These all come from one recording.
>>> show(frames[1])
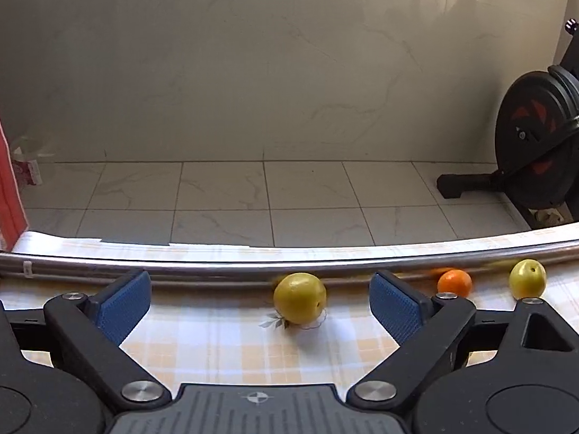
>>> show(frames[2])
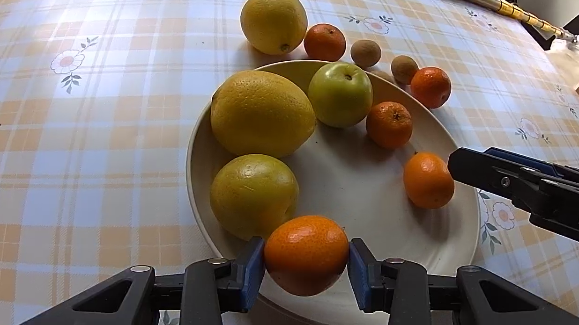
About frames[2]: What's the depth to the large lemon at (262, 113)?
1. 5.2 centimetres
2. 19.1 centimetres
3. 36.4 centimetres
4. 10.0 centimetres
2. 19.1 centimetres
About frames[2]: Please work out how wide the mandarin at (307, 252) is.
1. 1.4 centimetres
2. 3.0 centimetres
2. 3.0 centimetres
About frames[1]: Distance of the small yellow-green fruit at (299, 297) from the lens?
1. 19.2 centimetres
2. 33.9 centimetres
2. 33.9 centimetres
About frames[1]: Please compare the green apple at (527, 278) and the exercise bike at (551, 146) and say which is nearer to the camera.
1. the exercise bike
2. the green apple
2. the green apple
